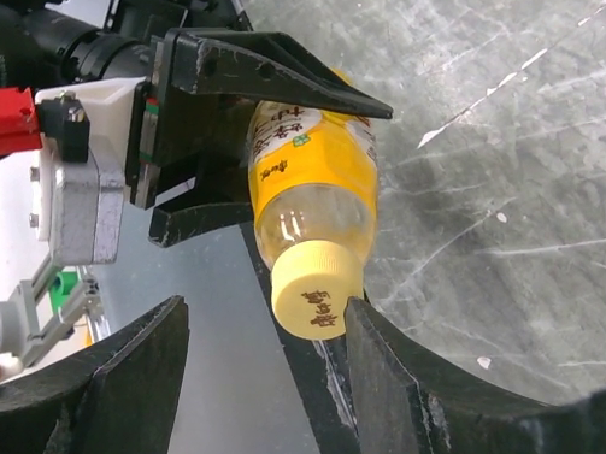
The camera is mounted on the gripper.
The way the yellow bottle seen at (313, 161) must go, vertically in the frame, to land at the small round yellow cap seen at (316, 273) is down.
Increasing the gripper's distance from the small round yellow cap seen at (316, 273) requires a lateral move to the left.
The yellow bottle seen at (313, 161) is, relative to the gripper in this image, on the right.
